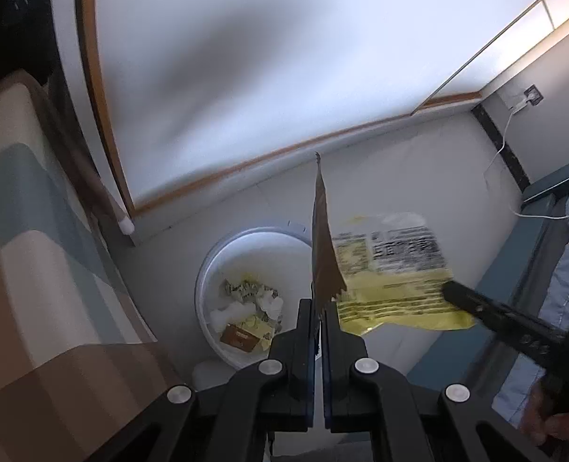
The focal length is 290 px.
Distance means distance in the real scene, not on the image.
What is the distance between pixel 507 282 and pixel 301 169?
618 mm

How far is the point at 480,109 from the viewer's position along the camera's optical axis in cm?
111.7

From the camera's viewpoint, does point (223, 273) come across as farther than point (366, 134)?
No

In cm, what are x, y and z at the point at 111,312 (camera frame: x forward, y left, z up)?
(19.7, 14.1, -6.4)

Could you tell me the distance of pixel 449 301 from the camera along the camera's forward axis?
7.71 inches

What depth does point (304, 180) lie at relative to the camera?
67.8cm

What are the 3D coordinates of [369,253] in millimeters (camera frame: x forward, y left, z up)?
(234, -71, -19)

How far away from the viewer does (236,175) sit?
50.9 centimetres

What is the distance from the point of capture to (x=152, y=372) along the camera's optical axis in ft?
0.70

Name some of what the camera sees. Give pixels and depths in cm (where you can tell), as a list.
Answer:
- large white panel (316,36): 27.0 cm
- checked cover (24,271)
- pale floor (434,153): 89.3 cm
- round white trash bin (222,257)

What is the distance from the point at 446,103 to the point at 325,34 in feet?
2.63

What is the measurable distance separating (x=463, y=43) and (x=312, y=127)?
0.37 metres

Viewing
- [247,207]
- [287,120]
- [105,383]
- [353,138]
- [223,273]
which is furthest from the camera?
[353,138]

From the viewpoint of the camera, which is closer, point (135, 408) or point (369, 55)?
point (135, 408)

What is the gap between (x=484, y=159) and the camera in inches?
40.63

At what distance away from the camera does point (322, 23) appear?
9.88 inches

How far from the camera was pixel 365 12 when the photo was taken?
25.3 cm

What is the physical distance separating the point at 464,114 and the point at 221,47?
132.9 cm
